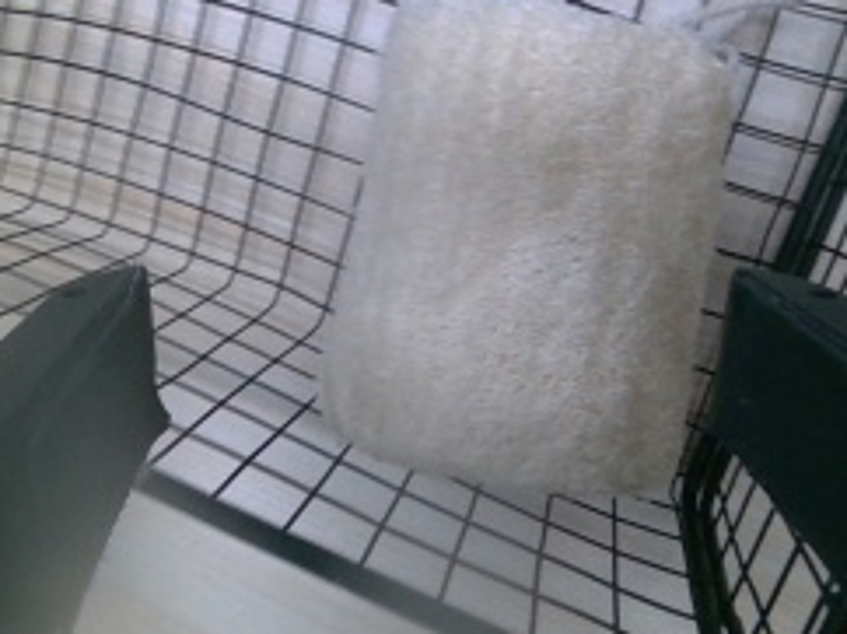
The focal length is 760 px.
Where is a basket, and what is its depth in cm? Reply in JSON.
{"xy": [5, 57], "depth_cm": 21.6}
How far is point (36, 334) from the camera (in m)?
0.080
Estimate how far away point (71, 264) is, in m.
0.218
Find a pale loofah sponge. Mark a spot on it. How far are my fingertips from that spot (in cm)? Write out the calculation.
Where the fingertips would meet: at (425, 320), depth ≈ 11.2 cm
Pale loofah sponge: at (512, 324), depth ≈ 11.5 cm
Forward = object depth - fingertip depth = 11.5 - 11.2 = 0.3 cm
Right of the fingertips ≈ 1.3 cm
Down from the fingertips ≈ 0.1 cm
Total distance = sqrt(forward^2 + right^2 + down^2) = sqrt(0.3^2 + 1.3^2 + 0.1^2) = 1.3 cm
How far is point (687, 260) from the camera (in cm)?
11.7
